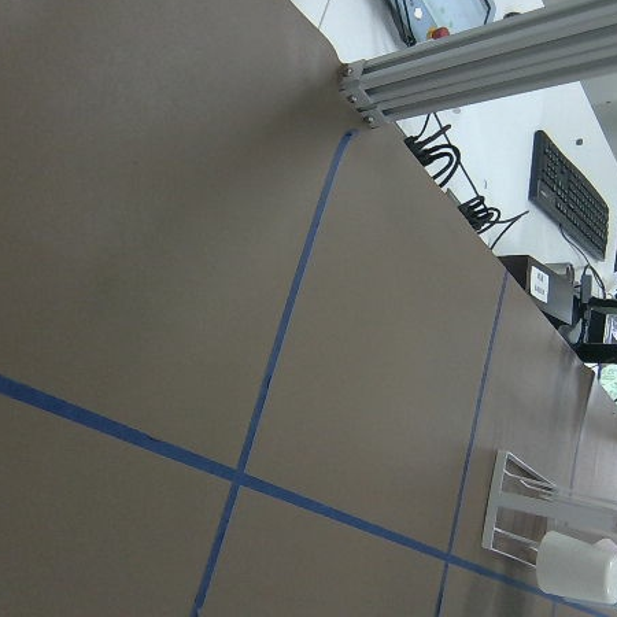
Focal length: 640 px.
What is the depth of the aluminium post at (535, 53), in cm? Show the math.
True size ≈ 6.2 cm
Opposite edges: (524, 14), (545, 86)
Apparent size = √((545 − 524)² + (86 − 14)²) = 75 px
Distance from the camera = focal length × true size / apparent size = 640 × 6.2 / 75 = 52.9 cm
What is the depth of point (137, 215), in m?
0.452
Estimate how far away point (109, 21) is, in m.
0.436
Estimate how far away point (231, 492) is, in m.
0.514
